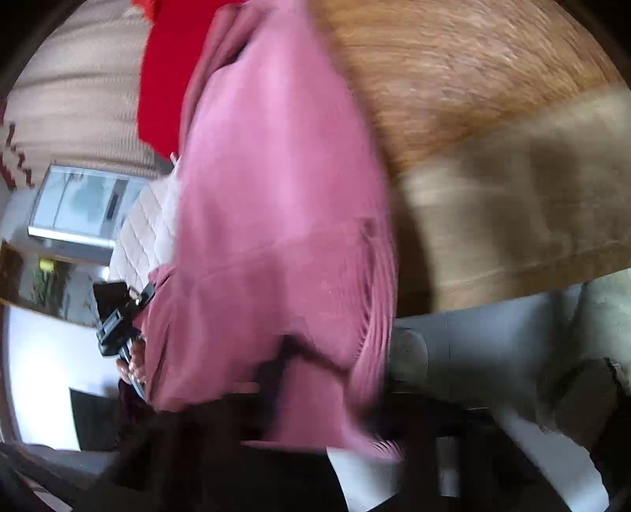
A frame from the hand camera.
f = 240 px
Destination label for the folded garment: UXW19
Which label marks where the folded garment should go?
The folded garment should go to the spot labelled UXW19.
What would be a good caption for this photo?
A pink knitted garment lies in a room as a gripper hovers close by.
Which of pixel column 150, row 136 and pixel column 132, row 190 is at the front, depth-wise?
Pixel column 150, row 136
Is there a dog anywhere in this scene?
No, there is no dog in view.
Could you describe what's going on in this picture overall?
A pink knitted garment with ribbed edging is spread out in the middle of an indoor room, seen from a tilted angle. Around it are a bright red fabric item, a white quilted item and a tan woven-looking surface. A hand holding a dark device is visible at the left, and dark, blurry gripper parts fill the bottom edge.
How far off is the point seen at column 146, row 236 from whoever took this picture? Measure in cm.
81.4 centimetres
